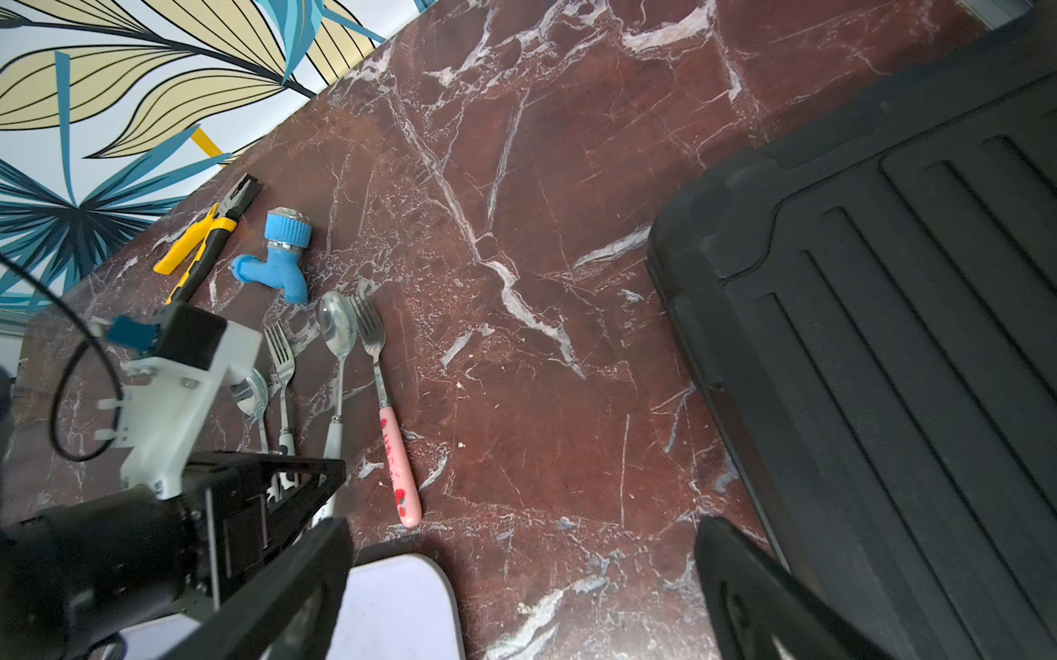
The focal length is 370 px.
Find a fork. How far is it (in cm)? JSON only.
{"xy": [372, 331], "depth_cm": 31.4}
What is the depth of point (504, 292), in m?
0.280
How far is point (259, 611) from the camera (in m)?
0.069
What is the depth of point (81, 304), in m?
0.542
